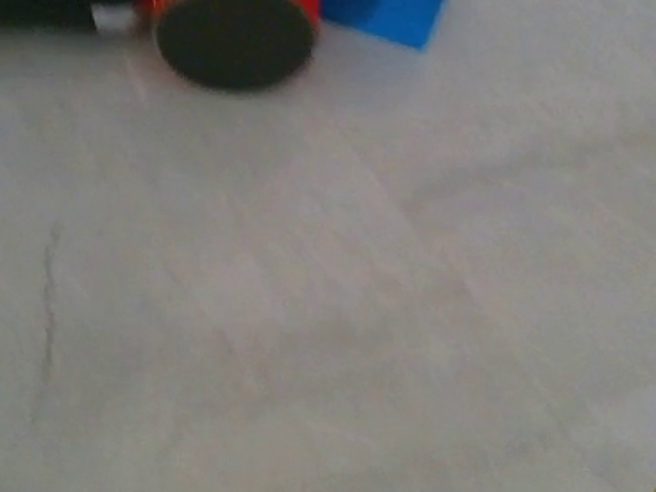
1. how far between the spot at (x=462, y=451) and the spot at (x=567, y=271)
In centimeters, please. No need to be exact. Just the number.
5
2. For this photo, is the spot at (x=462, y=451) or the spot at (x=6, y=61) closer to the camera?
spot at (x=462, y=451)
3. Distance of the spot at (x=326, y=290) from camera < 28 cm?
yes
